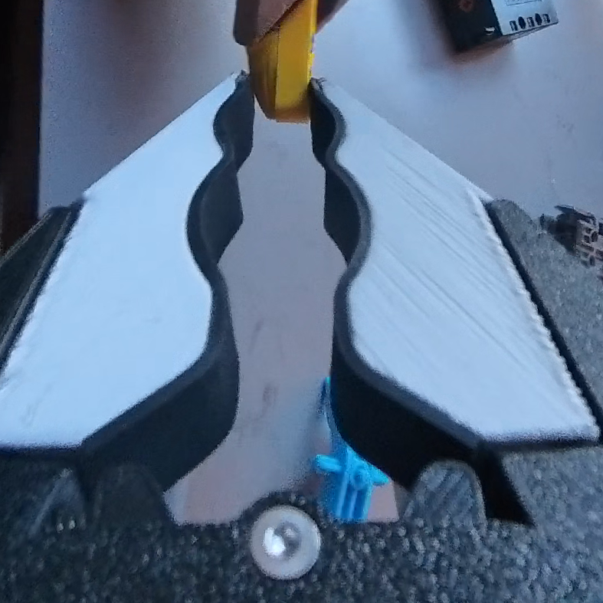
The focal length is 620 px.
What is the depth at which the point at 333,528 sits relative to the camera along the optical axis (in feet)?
0.194

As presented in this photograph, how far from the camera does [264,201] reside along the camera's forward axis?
0.196 metres

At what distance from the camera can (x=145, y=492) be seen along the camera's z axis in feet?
0.210

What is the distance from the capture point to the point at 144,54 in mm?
169
